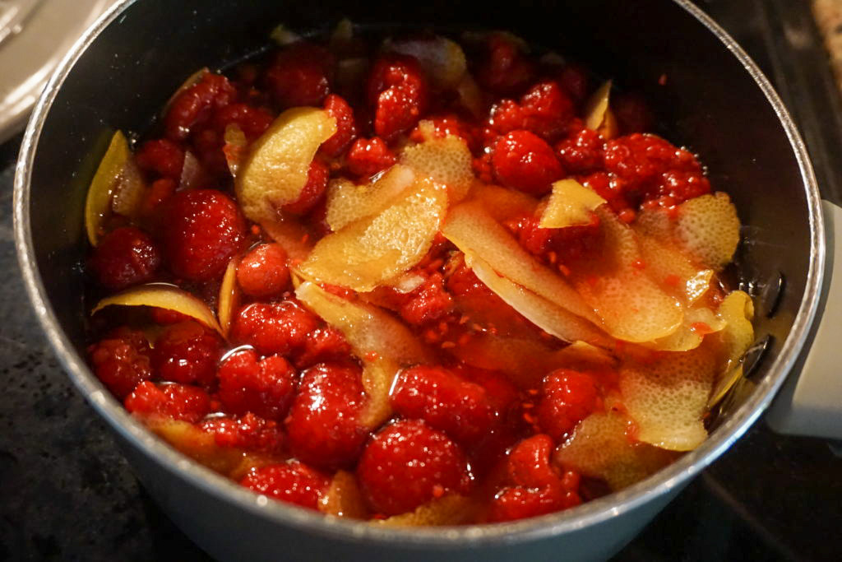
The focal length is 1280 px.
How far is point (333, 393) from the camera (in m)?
0.27
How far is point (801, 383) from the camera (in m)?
0.26
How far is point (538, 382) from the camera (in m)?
0.28
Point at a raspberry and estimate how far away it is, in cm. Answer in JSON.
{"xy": [410, 467], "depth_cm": 25.5}
